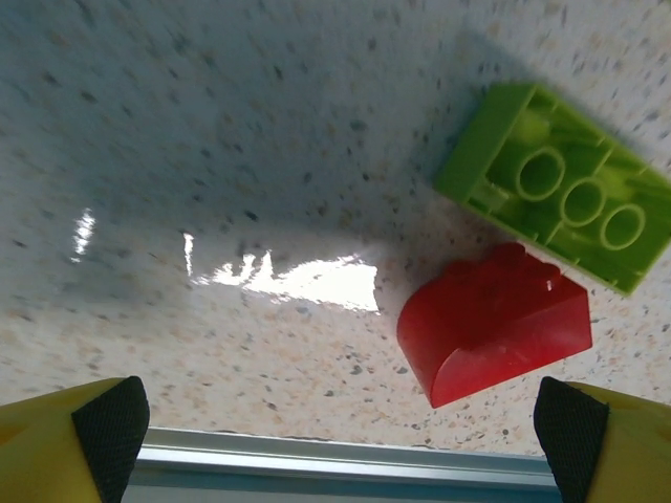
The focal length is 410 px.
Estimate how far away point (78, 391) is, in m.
0.080
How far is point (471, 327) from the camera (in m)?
0.107
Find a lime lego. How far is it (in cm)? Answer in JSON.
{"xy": [556, 200], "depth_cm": 10.6}
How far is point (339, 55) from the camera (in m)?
0.102
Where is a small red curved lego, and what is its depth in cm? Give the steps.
Pixel: (493, 335)
Edges: (403, 352), (577, 284)
Apparent size = sqrt((577 - 403)^2 + (352 - 284)^2) = 187 px
True size: about 5.2 cm
Depth = focal length * true size / apparent size = 410 * 5.2 / 187 = 11.4 cm
